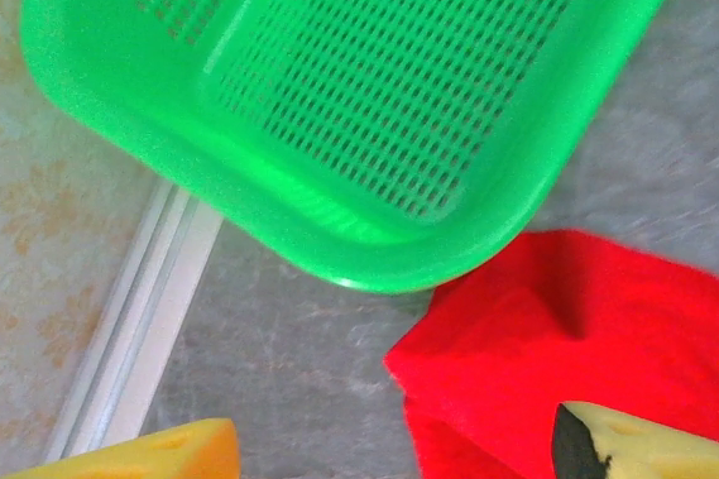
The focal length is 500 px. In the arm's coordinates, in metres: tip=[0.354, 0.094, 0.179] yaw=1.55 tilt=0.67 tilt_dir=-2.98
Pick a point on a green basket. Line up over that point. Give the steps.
Green basket: at (377, 101)
Spot straight below the gripper: (439, 382)
Offset right in the picture ~ -0.033 m
Offset up in the picture ~ 0.154 m
Picture right, in the arm's axes = (cos(yaw), sin(yaw)) = (cos(1.55), sin(1.55)) = (0.021, 1.000)
Picture up, in the arm's axes = (-sin(yaw), cos(yaw)) = (-1.000, 0.021)
Move = offset right * picture right + offset up * picture up = -0.033 * (0.021, 1.000) + 0.154 * (-1.000, 0.021) = (-0.155, -0.030) m
Target = tip + move = (0.354, 0.094) + (-0.155, -0.030) = (0.199, 0.064) m
Length of the move = sqrt((-0.155)**2 + (-0.030)**2) = 0.158 m
Lined up already (within 0.02 m)? 0.158 >= 0.02, so no
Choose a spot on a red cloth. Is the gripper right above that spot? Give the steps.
Red cloth: at (574, 316)
Spot straight below the gripper: (439, 382)
Offset right in the picture ~ 0.060 m
Offset up in the picture ~ 0.028 m
Picture right, in the arm's axes = (cos(yaw), sin(yaw)) = (cos(1.55), sin(1.55)) = (0.021, 1.000)
Picture up, in the arm's axes = (-sin(yaw), cos(yaw)) = (-1.000, 0.021)
Move = offset right * picture right + offset up * picture up = 0.060 * (0.021, 1.000) + 0.028 * (-1.000, 0.021) = (-0.027, 0.061) m
Target = tip + move = (0.354, 0.094) + (-0.027, 0.061) = (0.327, 0.155) m
Length of the move = sqrt((-0.027)**2 + 0.061**2) = 0.067 m
Lined up (within 0.02 m)? 0.067 >= 0.02, so no
